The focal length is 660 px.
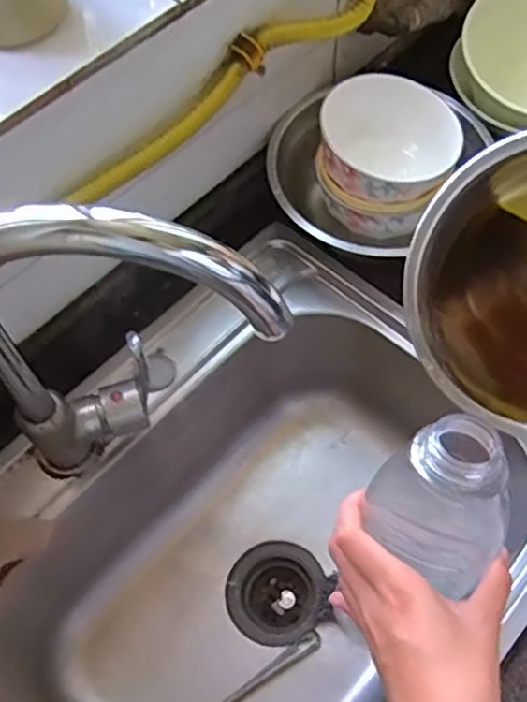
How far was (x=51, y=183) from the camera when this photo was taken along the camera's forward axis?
2.164 ft

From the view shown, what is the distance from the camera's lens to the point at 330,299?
693 mm

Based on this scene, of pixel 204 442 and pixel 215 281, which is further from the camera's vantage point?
pixel 204 442

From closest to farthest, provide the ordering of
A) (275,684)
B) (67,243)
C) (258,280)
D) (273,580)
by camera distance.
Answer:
(67,243), (258,280), (275,684), (273,580)

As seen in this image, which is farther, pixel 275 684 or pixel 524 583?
pixel 275 684

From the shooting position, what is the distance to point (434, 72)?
2.678ft

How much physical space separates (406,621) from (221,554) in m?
0.46

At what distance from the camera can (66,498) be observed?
60.9 centimetres

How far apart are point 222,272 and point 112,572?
50.7 cm

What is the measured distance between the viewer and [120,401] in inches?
21.99

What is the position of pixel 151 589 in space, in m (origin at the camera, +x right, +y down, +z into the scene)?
(-0.123, 0.264, 0.729)

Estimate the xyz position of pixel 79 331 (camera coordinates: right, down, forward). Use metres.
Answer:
(-0.184, -0.018, 0.682)

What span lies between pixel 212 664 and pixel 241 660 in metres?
0.03

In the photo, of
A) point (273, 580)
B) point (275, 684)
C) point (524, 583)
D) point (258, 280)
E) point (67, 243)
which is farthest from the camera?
point (273, 580)

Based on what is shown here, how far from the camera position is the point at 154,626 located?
0.71 metres

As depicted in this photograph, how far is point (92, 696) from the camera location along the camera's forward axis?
652mm

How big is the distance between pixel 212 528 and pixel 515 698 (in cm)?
38.3

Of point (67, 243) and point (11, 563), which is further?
point (11, 563)

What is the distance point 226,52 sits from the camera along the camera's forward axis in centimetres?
59.7

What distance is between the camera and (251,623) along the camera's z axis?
2.312ft

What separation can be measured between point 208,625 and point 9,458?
0.944 feet

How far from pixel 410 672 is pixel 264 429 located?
49.8cm

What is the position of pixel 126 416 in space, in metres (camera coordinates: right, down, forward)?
(-0.113, 0.056, 0.562)
